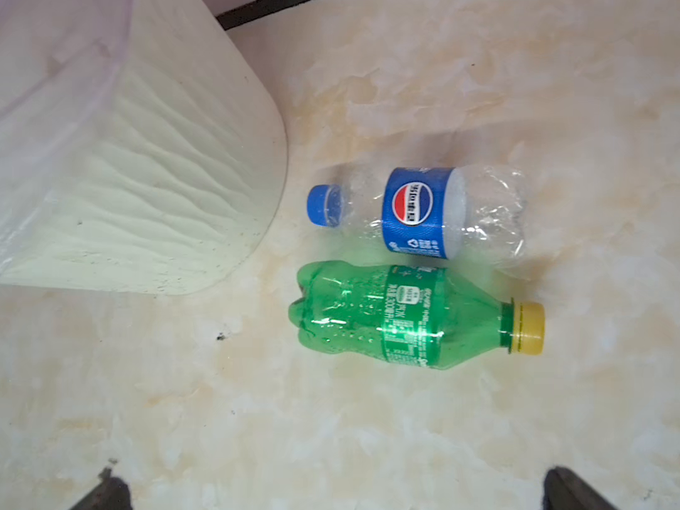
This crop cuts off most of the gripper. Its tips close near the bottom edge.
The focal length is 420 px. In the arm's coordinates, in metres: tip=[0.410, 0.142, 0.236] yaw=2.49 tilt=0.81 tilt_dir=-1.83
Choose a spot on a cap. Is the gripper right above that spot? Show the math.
Cap: at (531, 312)
Going straight down, the gripper lands at: (449, 413)
Error right in the picture ≈ 0.056 m
Error up in the picture ≈ 0.057 m
Picture right, in the arm's axes = (cos(yaw), sin(yaw)) = (cos(2.49), sin(2.49)) = (-0.795, 0.606)
Picture up, in the arm's axes = (-sin(yaw), cos(yaw)) = (-0.606, -0.795)
Move = error right * picture right + error up * picture up = 0.056 * (-0.795, 0.606) + 0.057 * (-0.606, -0.795) = (-0.079, -0.011) m
Target = tip + move = (0.410, 0.142) + (-0.079, -0.011) = (0.331, 0.131) m
Length of the move = sqrt((-0.079)^2 + (-0.011)^2) = 0.080 m
Lined up (within 0.02 m)? 0.080 >= 0.02, so no
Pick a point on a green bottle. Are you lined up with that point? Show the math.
Green bottle: at (401, 315)
Going straight down, the gripper lands at: (449, 413)
Error right in the picture ≈ -0.017 m
Error up in the picture ≈ 0.057 m
Picture right, in the arm's axes = (cos(yaw), sin(yaw)) = (cos(2.49), sin(2.49)) = (-0.795, 0.606)
Picture up, in the arm's axes = (-sin(yaw), cos(yaw)) = (-0.606, -0.795)
Move = error right * picture right + error up * picture up = -0.017 * (-0.795, 0.606) + 0.057 * (-0.606, -0.795) = (-0.021, -0.056) m
Target = tip + move = (0.410, 0.142) + (-0.021, -0.056) = (0.389, 0.086) m
Length of the move = sqrt((-0.021)^2 + (-0.056)^2) = 0.060 m
Lined up (within 0.02 m)? 0.060 >= 0.02, so no
